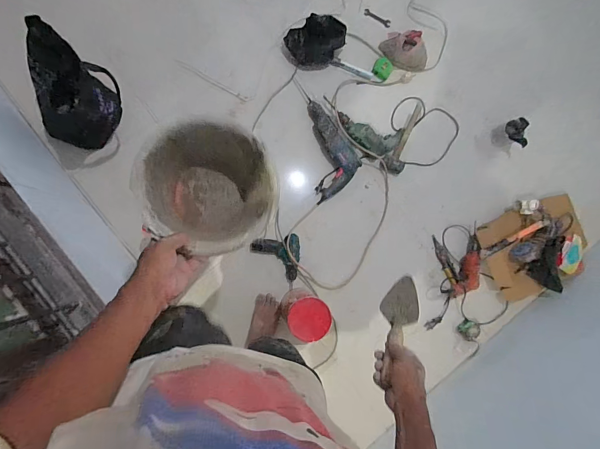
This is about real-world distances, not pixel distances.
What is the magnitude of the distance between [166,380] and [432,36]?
5.571ft

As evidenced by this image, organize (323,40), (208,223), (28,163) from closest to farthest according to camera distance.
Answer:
(208,223) < (28,163) < (323,40)

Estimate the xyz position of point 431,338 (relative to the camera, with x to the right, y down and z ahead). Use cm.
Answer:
(56.2, 48.6, 142.9)

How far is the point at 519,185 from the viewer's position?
1.462 meters

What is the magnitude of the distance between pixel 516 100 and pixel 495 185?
14.56 inches

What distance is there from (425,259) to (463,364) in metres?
0.451

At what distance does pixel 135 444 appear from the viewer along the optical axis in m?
0.217

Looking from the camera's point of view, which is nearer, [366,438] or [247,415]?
[247,415]

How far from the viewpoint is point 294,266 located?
4.402ft

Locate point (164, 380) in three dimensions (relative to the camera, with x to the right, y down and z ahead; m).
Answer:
(-0.137, 0.158, 0.338)

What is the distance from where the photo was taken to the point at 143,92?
136.3cm

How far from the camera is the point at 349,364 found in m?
1.351

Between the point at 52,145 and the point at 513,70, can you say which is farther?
the point at 513,70

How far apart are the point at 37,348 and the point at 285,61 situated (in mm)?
1285

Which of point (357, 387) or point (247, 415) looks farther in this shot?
point (357, 387)

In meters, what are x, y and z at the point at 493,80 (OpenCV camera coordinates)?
(0.850, -0.637, 1.477)

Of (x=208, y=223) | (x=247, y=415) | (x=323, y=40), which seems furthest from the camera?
(x=323, y=40)

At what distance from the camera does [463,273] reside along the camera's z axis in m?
1.473

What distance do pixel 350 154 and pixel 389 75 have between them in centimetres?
43.2

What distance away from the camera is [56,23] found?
1.458 meters

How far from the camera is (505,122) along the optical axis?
1469mm

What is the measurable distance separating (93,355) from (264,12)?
154.4 centimetres

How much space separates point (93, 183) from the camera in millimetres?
1315
